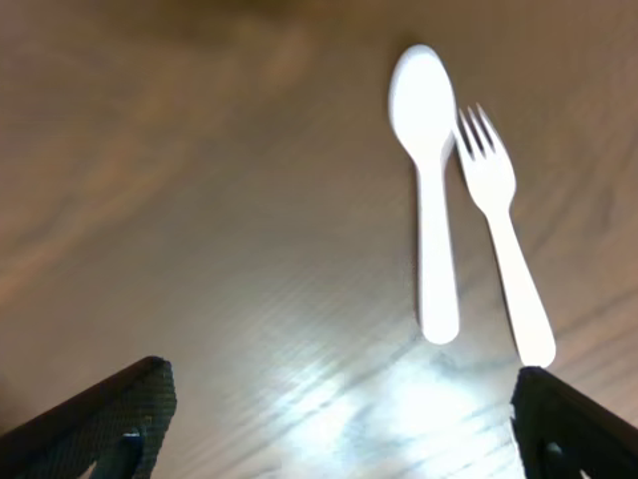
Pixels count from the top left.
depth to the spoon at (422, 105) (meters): 0.22
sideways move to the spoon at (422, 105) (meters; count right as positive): 0.04
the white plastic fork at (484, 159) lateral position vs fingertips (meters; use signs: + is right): 0.08
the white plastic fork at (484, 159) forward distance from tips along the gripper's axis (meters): 0.16
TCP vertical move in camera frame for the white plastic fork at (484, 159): up
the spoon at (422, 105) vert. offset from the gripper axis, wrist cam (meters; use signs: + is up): 0.04
